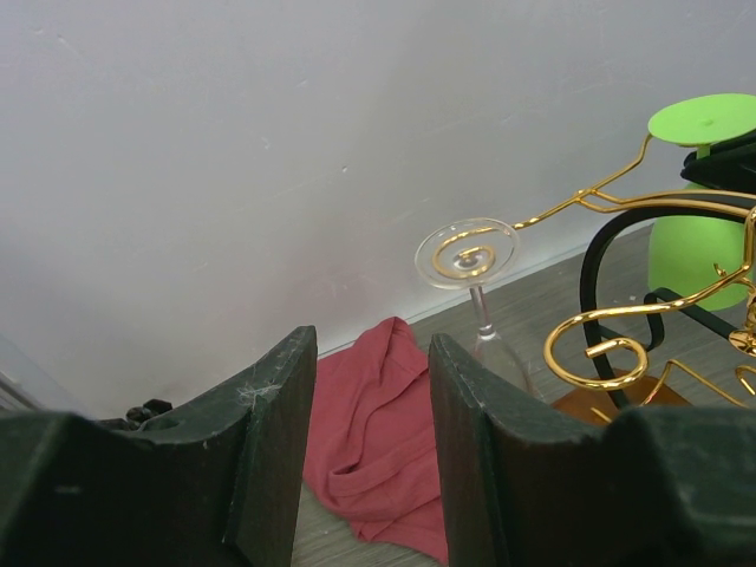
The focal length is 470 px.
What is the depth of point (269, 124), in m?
0.47
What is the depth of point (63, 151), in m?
0.44
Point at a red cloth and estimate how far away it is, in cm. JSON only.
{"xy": [371, 467], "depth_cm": 43.8}
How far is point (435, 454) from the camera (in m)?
0.46
